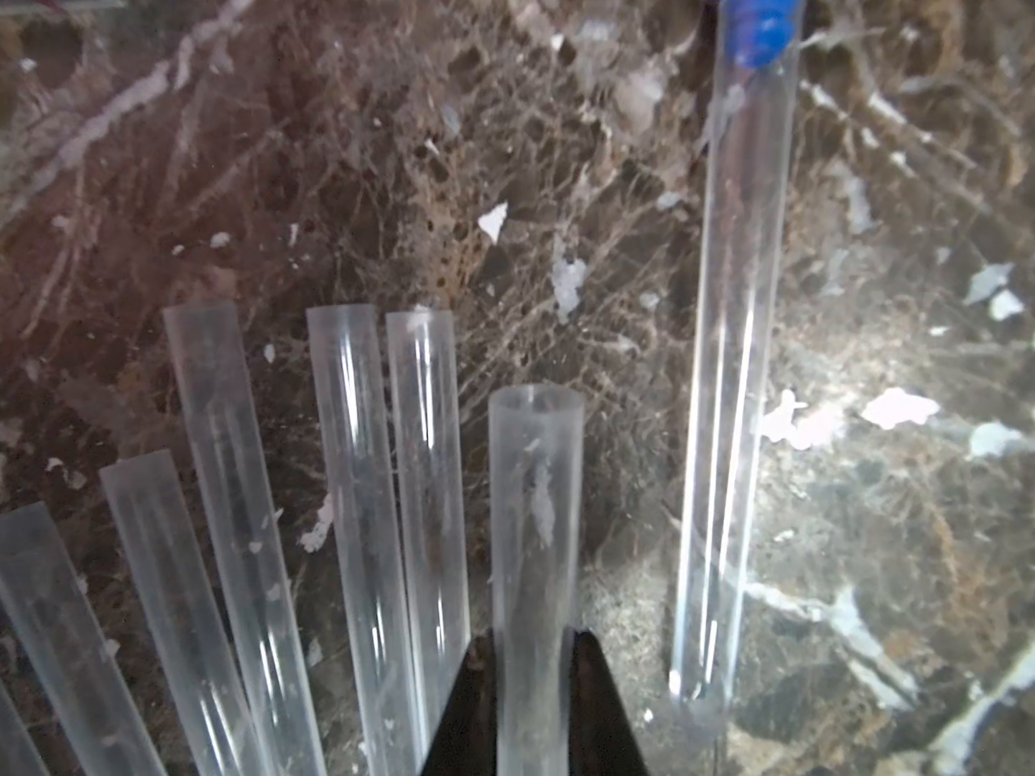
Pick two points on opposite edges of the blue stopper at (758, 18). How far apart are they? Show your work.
Physical size ~ 1.4 cm
Endpoints: (726, 18), (800, 18)
Size in pixels = 800 - 726 = 74 px
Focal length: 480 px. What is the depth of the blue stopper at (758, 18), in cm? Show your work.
Distance = focal length * physical size / size in pixels = 480 * 1.4 / 74 = 9.1 cm
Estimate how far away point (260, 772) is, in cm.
14.2
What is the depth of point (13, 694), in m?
0.151
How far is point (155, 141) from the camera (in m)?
0.122
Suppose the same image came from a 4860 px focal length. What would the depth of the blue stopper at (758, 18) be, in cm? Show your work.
Distance = focal length * physical size / size in pixels = 4860 * 1.4 / 74 = 91.9 cm
